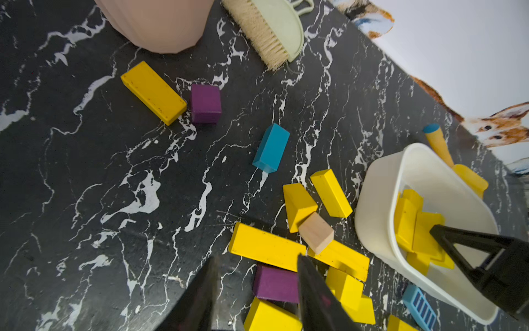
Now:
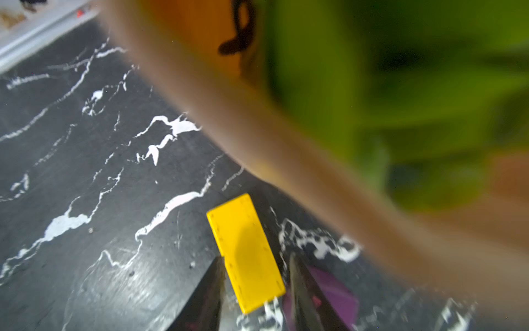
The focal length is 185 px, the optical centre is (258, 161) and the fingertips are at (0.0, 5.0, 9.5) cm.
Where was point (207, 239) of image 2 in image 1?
[130, 100]
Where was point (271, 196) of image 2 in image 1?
[162, 67]
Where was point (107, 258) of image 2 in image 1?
[58, 131]
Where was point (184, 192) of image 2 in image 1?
[99, 77]
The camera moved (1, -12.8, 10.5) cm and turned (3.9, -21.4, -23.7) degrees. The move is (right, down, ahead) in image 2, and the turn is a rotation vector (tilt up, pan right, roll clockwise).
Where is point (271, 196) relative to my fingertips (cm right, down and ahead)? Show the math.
Same point in image 1: (162, 67)
Lens distortion: small, but non-square pixels can throw off triangulation
Depth ~ 13.3 cm
Right of the camera = (x - centre x) * depth / focal length = (271 - 258) * 13.3 / 185 = 0.9 cm
Down from the camera = (y - centre y) * depth / focal length = (196 - 161) * 13.3 / 185 = 2.5 cm
Offset = (right, down, depth) - fingertips = (0.9, 2.5, 13.3) - (0.0, 5.0, 9.5) = (0.9, -2.5, 3.8) cm
Between the fingers? no
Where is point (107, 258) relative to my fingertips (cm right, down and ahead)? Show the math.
Same point in image 1: (58, 131)
Lens distortion: small
With the camera's turn undone = (58, 131) rotated by (-3.9, 21.4, 23.7) degrees = (187, 103)
Parallax in y = 103 - 258 = -155 px
Pixels from centre = 103 - 161 = -58 px
Depth = (focal length * move down - pixels from centre * move ahead) / parallax = (185 * (-12.8) - (-58) * 10.5) / (-155) = (-2368 - (-609)) / (-155) = -1759 / (-155) = 11.3 cm
Right of the camera ~ -9.3 cm
Down from the camera ~ 5.6 cm
Offset = (right, down, depth) - fingertips = (-9.3, 5.6, 11.3) - (0.0, 5.0, 9.5) = (-9.3, 0.6, 1.8) cm
Between the fingers? no
